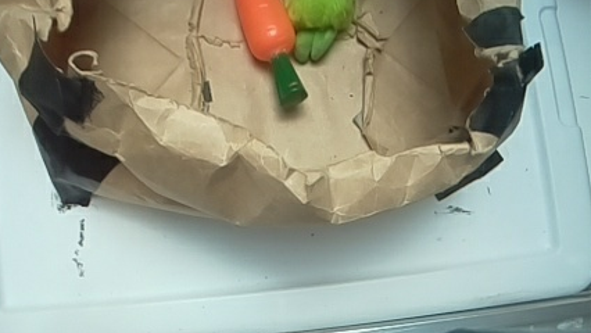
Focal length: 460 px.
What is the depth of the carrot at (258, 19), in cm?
28.6
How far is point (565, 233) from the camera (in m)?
0.277
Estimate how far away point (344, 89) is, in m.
0.291
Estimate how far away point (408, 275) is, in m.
0.279
